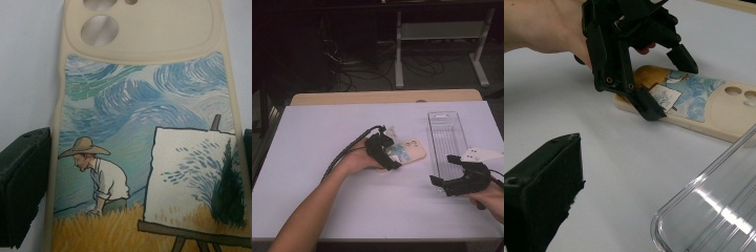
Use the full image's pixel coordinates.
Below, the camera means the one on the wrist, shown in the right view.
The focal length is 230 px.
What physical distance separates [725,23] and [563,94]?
29.0 cm

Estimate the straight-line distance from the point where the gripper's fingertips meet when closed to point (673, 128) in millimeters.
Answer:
125

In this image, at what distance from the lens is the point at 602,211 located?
7.46 inches

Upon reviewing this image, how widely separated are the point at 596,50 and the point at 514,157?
0.465 ft

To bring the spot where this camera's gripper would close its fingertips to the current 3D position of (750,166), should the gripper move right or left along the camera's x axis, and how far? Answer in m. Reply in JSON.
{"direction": "right", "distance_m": 0.080}

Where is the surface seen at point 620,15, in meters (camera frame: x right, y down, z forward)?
(-0.009, -0.105, 0.218)

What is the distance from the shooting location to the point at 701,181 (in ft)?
0.595

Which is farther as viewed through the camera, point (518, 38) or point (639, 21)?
point (518, 38)

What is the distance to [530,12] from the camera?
0.862 ft

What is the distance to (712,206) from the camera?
16.9 centimetres

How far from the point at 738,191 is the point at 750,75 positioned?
0.162 meters

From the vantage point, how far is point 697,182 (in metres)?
0.182

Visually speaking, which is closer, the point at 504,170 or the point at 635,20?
the point at 635,20

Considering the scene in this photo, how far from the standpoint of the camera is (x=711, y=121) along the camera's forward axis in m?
0.214

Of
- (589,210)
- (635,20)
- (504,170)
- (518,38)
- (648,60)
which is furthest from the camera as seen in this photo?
(648,60)

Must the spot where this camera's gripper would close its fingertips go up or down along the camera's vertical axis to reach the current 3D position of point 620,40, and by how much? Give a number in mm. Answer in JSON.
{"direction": "up", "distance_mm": 87}

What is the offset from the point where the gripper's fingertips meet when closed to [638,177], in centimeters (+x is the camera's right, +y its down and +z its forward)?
(-1.6, 3.9, 9.3)

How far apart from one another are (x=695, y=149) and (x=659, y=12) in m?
0.157

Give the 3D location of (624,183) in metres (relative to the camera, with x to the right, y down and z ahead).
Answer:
(-0.004, 0.050, 0.203)

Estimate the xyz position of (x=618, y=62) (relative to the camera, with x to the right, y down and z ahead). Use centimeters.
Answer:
(-0.9, -5.9, 21.6)

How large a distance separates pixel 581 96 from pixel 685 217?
20.7 centimetres

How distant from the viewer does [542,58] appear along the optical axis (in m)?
0.415

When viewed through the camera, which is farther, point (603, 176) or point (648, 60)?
point (648, 60)

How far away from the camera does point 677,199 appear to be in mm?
176

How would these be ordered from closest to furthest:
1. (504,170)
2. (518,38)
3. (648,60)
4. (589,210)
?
(589,210) < (504,170) < (518,38) < (648,60)

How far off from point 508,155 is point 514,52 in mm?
275

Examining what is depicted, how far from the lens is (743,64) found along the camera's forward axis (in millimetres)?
284
